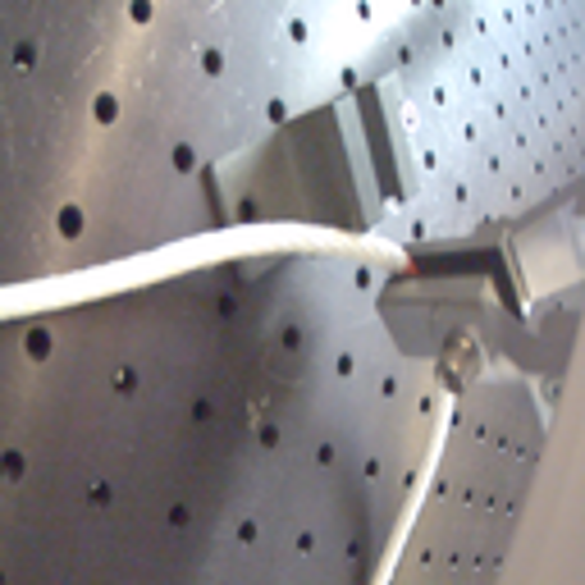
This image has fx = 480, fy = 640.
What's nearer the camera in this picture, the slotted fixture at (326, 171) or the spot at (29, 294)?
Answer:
The spot at (29, 294) is closer.
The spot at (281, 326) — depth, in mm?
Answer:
148 mm.
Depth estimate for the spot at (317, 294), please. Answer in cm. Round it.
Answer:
It's 16 cm away.
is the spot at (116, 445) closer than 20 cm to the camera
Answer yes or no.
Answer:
Yes
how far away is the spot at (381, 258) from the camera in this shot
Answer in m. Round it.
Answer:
That's 0.13 m.
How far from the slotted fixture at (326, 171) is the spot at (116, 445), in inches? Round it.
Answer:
3 in
